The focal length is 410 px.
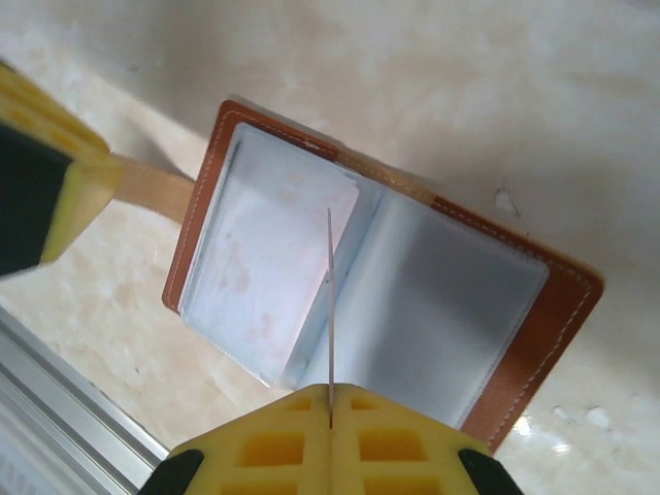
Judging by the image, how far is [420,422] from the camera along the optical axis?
0.072 metres

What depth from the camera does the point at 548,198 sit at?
0.137 meters

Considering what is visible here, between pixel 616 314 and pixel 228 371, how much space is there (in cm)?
16.4

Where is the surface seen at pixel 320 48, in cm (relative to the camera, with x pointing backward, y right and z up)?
(-15.9, -0.4, 8.0)

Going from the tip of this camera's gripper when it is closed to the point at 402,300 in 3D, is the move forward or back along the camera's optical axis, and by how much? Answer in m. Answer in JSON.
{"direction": "forward", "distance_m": 0.052}

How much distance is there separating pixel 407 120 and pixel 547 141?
48 mm

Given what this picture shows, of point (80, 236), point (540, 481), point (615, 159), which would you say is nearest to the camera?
point (615, 159)

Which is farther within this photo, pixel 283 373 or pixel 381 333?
pixel 283 373

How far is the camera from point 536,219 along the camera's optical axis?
13.9 cm

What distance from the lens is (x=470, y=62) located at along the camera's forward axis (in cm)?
14.0

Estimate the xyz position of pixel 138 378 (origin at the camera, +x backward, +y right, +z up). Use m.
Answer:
(-0.223, -0.106, -0.070)

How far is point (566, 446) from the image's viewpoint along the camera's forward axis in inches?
5.73

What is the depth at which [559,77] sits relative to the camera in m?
0.131

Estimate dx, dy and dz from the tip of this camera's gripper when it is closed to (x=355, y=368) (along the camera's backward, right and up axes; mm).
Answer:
(-63, 9, -10)

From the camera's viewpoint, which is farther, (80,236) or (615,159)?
(80,236)

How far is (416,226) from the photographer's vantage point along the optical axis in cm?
14.1

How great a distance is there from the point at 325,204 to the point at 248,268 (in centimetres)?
4.5

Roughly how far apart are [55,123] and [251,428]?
0.117 m

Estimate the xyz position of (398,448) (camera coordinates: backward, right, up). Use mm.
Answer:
(-71, 12, -35)

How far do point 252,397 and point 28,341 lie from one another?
168 mm

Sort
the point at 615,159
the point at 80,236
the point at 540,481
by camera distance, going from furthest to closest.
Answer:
1. the point at 80,236
2. the point at 540,481
3. the point at 615,159

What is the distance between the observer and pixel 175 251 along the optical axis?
0.195 meters

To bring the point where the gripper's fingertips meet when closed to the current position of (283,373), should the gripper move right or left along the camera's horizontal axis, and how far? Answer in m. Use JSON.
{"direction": "left", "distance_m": 0.020}

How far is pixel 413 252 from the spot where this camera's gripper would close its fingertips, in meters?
0.067

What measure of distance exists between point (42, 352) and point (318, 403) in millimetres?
251

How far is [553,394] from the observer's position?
14.5 centimetres

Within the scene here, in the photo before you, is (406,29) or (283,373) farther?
(283,373)
